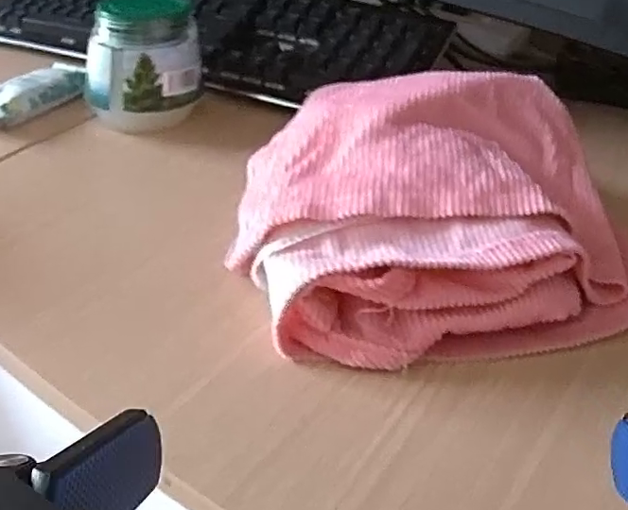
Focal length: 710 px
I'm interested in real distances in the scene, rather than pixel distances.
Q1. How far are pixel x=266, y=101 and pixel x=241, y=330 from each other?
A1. 21.7 centimeters

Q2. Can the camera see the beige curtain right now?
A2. nope

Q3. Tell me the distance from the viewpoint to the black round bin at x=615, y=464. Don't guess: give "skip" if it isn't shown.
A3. skip

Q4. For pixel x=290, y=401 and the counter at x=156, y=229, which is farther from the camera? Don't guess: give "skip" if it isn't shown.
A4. the counter at x=156, y=229

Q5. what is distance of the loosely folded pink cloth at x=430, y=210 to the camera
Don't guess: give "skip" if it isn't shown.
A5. 29.2 centimeters

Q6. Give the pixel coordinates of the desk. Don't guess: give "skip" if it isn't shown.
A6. x=478, y=455

